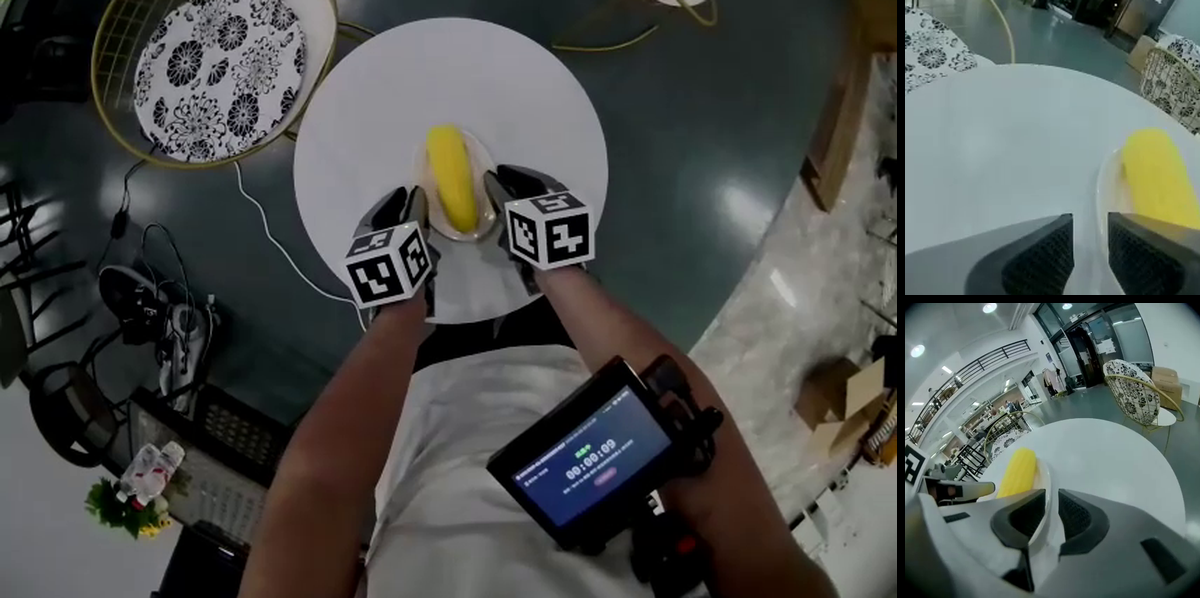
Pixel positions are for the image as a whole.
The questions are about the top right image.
**Question:** How far does the camera sit from the corn seen at column 1161, row 178 (cm)? A rough figure will do. Format: JSON
**Answer:** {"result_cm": 12}

**Question:** From the camera's viewpoint, is the point at column 931, row 101 closer in than the point at column 953, row 192? Format: JSON
**Answer:** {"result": false}

**Question:** closer one? the point at column 980, row 71 / the point at column 981, row 9
Format: JSON
**Answer:** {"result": "point at column 980, row 71"}

**Question:** How far apart are the corn seen at column 1161, row 178 and the point at column 981, row 9 in real space, point to point (cm)? A rough figure will do. Format: JSON
**Answer:** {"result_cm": 341}

**Question:** For this photo, is the point at column 977, row 42 or the point at column 1165, row 27 closer to the camera? Format: JSON
**Answer:** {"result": "point at column 977, row 42"}

